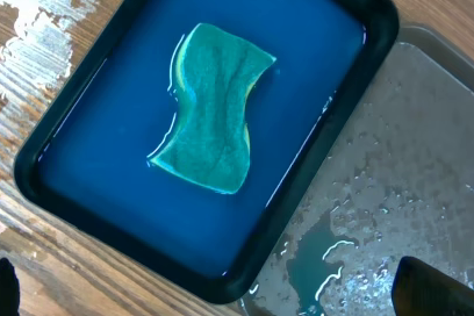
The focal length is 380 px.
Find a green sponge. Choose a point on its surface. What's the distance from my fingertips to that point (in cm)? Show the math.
Where the fingertips would meet: at (202, 278), depth ≈ 9.5 cm
Green sponge: at (222, 63), depth ≈ 27.6 cm
Forward = object depth - fingertip depth = 27.6 - 9.5 = 18.1 cm
Right of the fingertips ≈ 1.3 cm
Down from the fingertips ≈ -9.3 cm
Straight-line distance = √(forward² + right² + down²) = √(18.1² + 1.3² + (-9.3)²) = 20.4 cm
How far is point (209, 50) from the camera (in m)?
0.274
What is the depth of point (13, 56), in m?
0.278
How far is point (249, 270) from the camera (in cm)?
28.3
